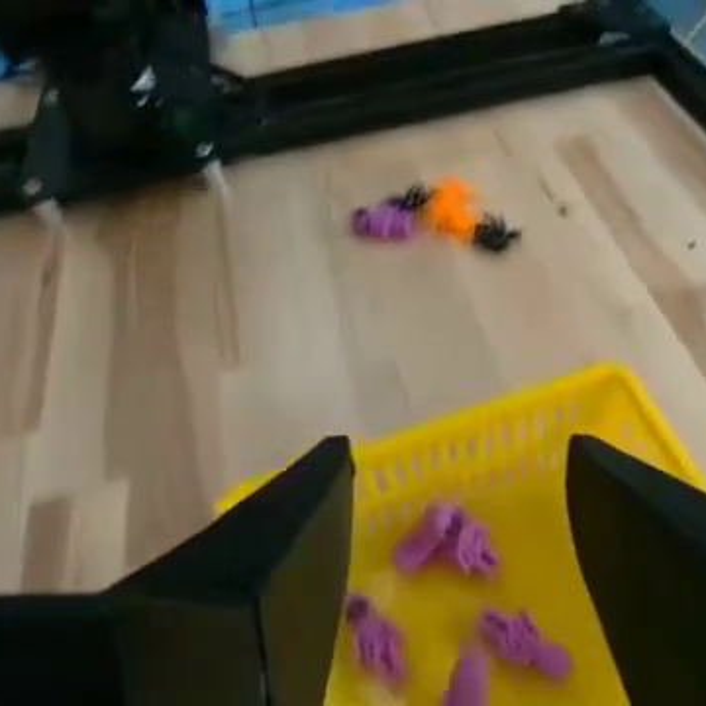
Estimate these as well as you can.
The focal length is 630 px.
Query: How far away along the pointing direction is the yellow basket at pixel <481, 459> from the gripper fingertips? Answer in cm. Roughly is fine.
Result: 12cm
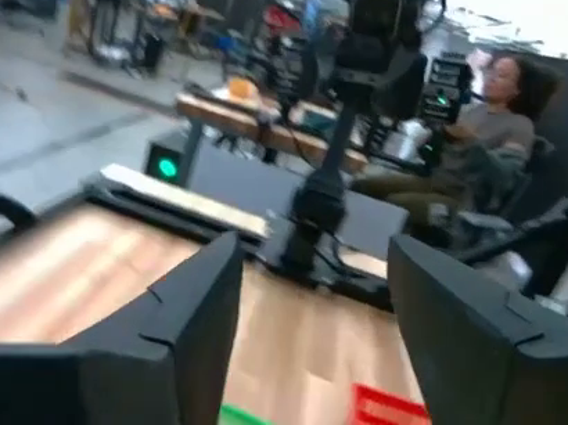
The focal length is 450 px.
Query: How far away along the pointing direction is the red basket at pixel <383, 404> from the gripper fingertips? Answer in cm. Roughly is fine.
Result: 25cm
